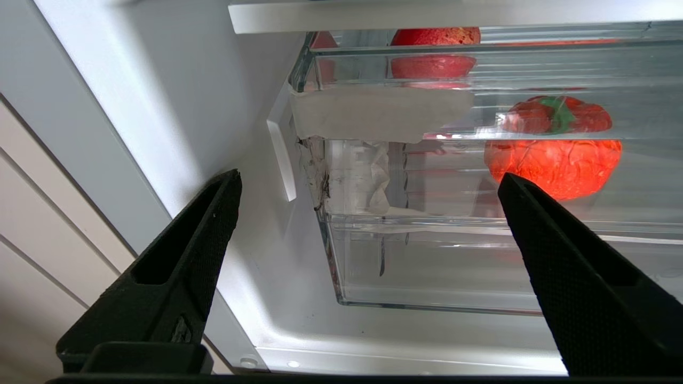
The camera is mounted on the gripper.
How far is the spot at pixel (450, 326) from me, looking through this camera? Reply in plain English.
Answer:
In camera coordinates, the spot at pixel (450, 326) has a depth of 20.7 centimeters.
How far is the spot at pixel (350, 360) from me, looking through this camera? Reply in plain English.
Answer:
In camera coordinates, the spot at pixel (350, 360) has a depth of 20.5 centimeters.
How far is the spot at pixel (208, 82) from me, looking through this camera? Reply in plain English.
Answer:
In camera coordinates, the spot at pixel (208, 82) has a depth of 11.7 centimeters.
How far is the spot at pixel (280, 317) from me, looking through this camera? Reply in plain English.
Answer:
In camera coordinates, the spot at pixel (280, 317) has a depth of 19.5 centimeters.
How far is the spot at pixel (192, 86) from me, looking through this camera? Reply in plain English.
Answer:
In camera coordinates, the spot at pixel (192, 86) has a depth of 11.1 centimeters.
